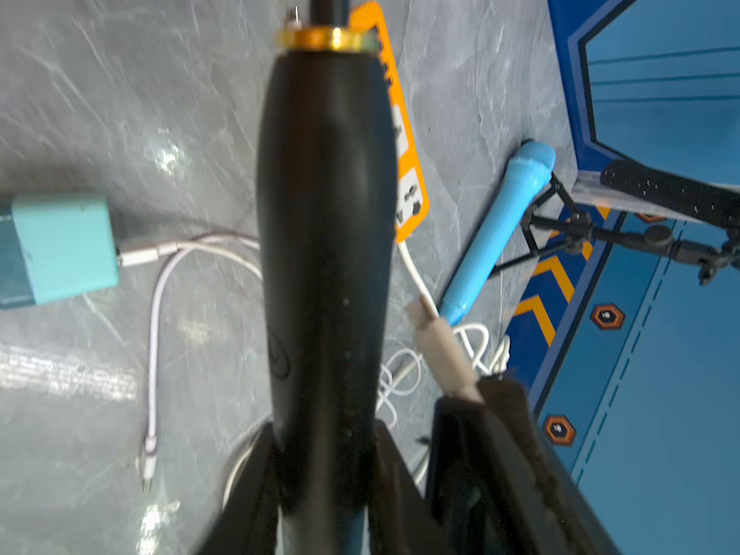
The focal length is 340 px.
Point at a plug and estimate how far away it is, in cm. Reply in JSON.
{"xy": [42, 241], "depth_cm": 13.8}
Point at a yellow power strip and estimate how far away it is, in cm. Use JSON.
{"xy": [368, 16], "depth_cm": 20.6}
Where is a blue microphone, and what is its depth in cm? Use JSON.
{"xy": [533, 163], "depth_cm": 39.9}
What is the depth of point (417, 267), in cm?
36.3
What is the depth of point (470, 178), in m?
0.387
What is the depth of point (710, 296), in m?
0.510
